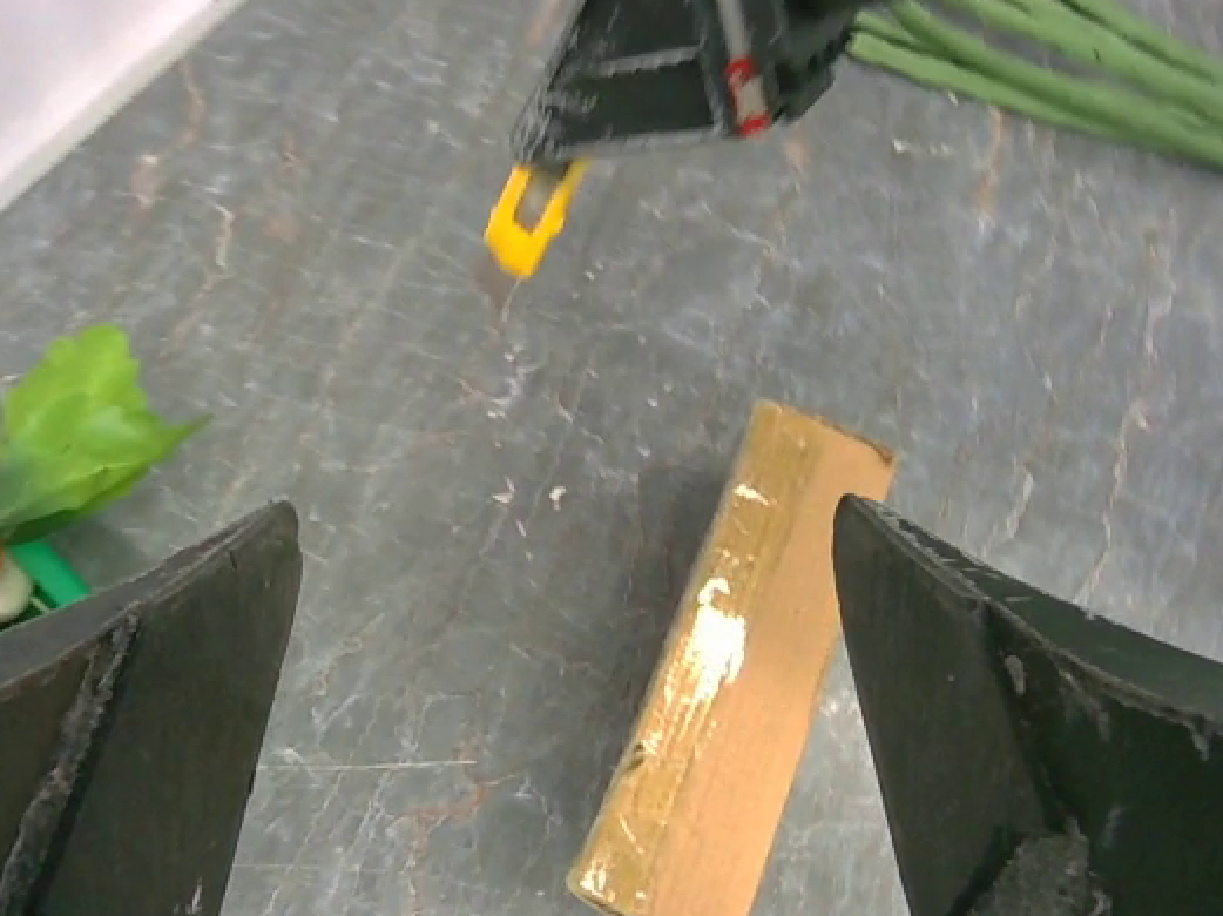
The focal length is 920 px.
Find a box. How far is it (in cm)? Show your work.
Location: (674, 853)
Edge pixels: (665, 652), (813, 711)
Size in the image = √((813 − 665)² + (711 − 652)²) = 159 px
Real size ≈ 5.2 cm
Depth = focal length × real size ÷ size in the image = 920 × 5.2 ÷ 159 = 30.1 cm
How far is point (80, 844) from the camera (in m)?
0.08
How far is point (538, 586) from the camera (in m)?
0.41
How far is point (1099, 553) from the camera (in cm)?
40.8
